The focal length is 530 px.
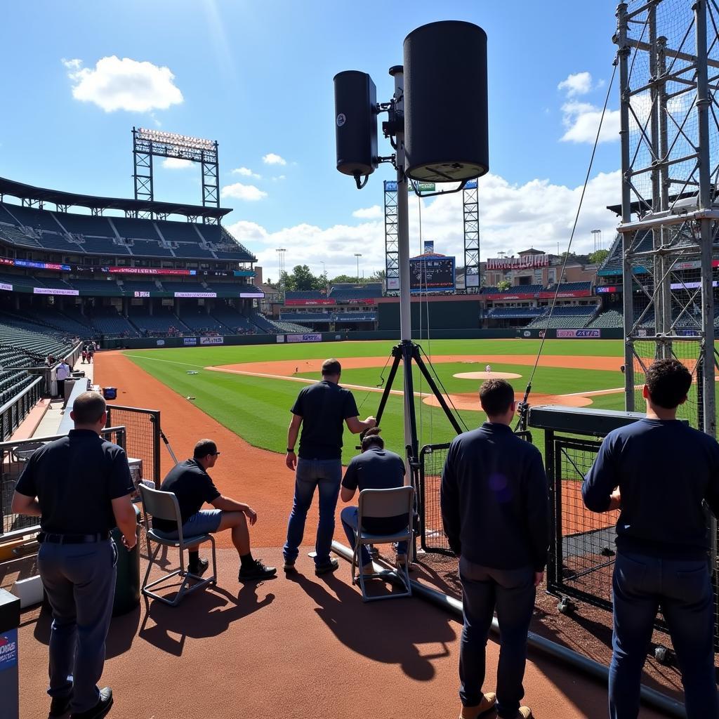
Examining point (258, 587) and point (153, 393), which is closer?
point (258, 587)

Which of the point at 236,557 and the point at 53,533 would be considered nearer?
the point at 53,533

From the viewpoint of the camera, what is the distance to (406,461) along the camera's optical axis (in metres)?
5.38

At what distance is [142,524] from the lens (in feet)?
21.3

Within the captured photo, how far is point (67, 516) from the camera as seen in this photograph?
3.25 m

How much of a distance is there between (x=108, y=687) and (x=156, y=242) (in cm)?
7872

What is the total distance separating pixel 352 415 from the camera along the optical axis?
5.32 m

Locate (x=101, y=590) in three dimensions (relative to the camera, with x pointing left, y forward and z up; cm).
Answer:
(160, 329, -143)

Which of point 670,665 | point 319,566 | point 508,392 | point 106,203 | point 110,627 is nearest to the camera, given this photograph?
point 508,392

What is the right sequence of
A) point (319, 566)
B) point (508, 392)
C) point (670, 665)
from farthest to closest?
point (319, 566) > point (670, 665) > point (508, 392)

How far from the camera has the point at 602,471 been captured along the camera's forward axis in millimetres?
2854

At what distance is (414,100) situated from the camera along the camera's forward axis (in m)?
4.41

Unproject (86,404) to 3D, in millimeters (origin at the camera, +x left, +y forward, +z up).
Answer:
(1734, 3371, -287)

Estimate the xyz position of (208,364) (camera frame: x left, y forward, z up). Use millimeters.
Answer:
(9926, 35031, -301)

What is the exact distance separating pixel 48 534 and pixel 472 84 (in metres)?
4.52

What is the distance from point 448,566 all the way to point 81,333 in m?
61.4

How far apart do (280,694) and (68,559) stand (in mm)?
1606

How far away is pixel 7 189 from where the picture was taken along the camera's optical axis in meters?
62.6

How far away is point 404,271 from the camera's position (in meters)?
5.63

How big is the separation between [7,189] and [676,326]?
74538mm

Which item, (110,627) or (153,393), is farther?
(153,393)

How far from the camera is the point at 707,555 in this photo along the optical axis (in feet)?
8.96

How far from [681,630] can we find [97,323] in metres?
69.3
